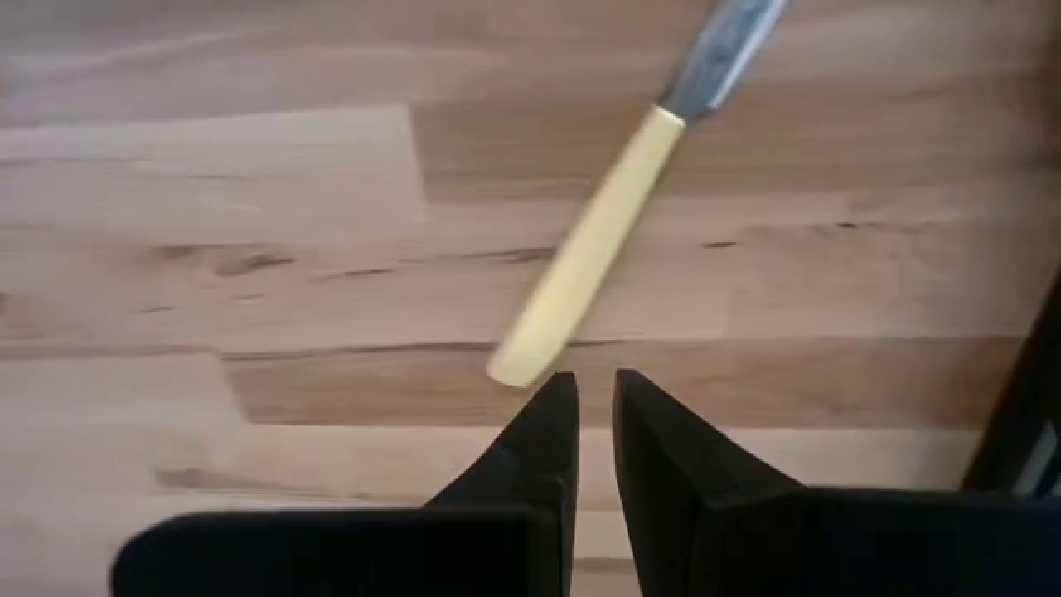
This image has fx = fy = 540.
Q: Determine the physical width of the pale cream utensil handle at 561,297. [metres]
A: 0.016m
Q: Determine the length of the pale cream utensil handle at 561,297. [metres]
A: 0.113m
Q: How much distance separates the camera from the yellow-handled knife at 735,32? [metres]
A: 0.145m
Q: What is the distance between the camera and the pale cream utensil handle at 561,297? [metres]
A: 0.184m
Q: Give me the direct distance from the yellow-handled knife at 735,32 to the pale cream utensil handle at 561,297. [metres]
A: 0.094m
